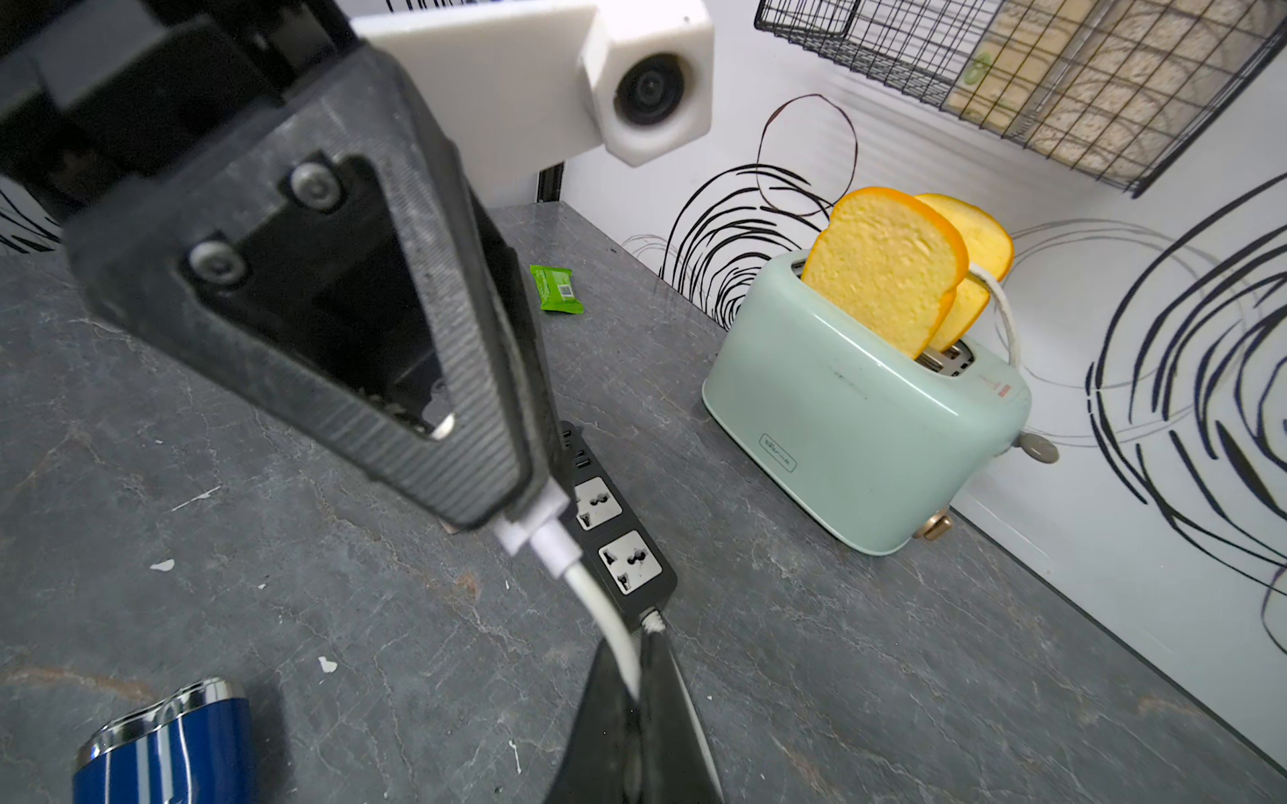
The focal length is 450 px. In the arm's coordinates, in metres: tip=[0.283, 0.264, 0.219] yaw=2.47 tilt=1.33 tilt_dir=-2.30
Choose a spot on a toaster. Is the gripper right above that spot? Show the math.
Toaster: pixel (836, 430)
Spot straight below the gripper: below the picture
Gap right in the picture ≈ 0.189 m
Gap up in the picture ≈ 0.220 m
Picture right, in the arm's axes = (cos(yaw), sin(yaw)) = (cos(2.47), sin(2.47)) = (-0.783, 0.622)
Picture up, in the arm's axes = (-sin(yaw), cos(yaw)) = (-0.622, -0.783)
Move = gap right × picture right + gap up × picture up = 0.189 × (-0.783, 0.622) + 0.220 × (-0.622, -0.783) = (-0.285, -0.055) m
New position = tip + move = (0.283, 0.264) + (-0.285, -0.055) = (-0.002, 0.209) m
Length of the move = √((-0.285)² + (-0.055)²) = 0.290 m
Lined up (within 0.02 m)? 0.290 ≥ 0.02, so no
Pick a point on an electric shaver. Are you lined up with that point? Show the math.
Electric shaver: pixel (175, 755)
Spot straight below the gripper: below the picture
Gap right in the picture ≈ -0.161 m
Gap up in the picture ≈ 0.013 m
Picture right, in the arm's axes = (cos(yaw), sin(yaw)) = (cos(2.47), sin(2.47)) = (-0.783, 0.622)
Picture up, in the arm's axes = (-sin(yaw), cos(yaw)) = (-0.622, -0.783)
Move = gap right × picture right + gap up × picture up = -0.161 × (-0.783, 0.622) + 0.013 × (-0.622, -0.783) = (0.118, -0.110) m
New position = tip + move = (0.283, 0.264) + (0.118, -0.110) = (0.401, 0.154) m
Length of the move = √(0.118² + (-0.110)²) = 0.161 m
Lined up (within 0.02 m)? 0.161 ≥ 0.02, so no
